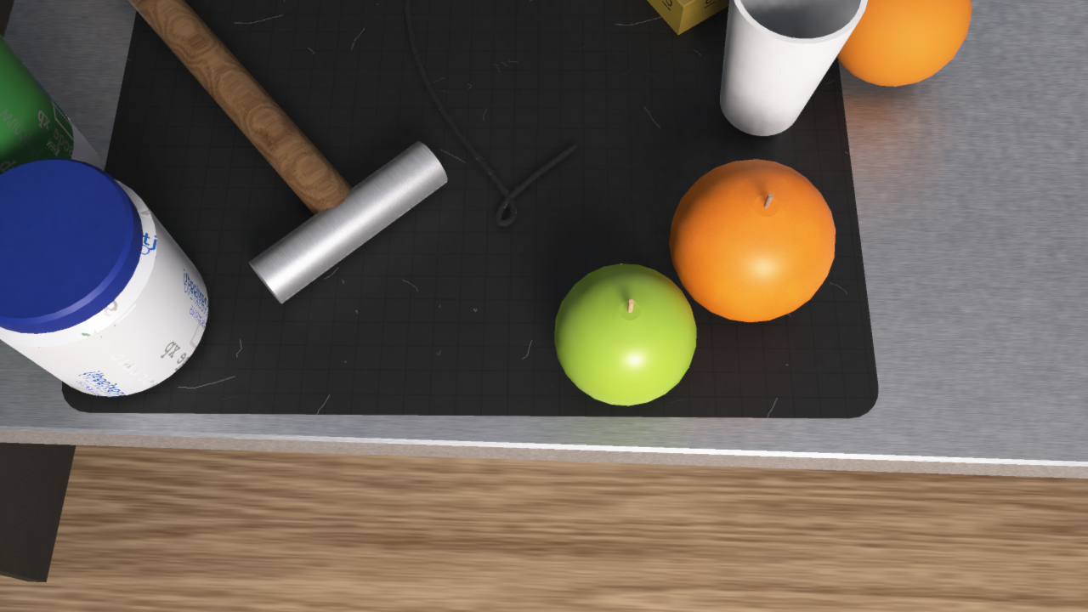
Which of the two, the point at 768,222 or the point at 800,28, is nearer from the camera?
the point at 768,222

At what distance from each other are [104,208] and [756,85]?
0.320 meters

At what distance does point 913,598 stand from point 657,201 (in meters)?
0.742

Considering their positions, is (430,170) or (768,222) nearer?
(768,222)

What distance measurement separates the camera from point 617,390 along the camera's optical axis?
0.460 meters

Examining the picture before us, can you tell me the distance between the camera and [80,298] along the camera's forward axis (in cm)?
41.8

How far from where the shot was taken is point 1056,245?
0.535 meters

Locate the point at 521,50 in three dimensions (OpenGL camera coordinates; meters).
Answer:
(-0.013, 0.150, -0.584)

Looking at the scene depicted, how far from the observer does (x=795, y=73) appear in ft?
1.622

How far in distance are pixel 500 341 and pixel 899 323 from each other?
209mm

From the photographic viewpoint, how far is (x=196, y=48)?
555 millimetres

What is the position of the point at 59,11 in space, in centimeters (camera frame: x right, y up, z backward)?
(-29.1, 17.7, -59.7)

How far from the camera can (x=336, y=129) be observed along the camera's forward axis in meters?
0.564

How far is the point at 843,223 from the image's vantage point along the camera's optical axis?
540 mm

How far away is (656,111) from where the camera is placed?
0.568 meters

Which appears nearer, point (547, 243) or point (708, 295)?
point (708, 295)

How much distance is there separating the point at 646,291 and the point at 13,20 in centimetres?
42.3
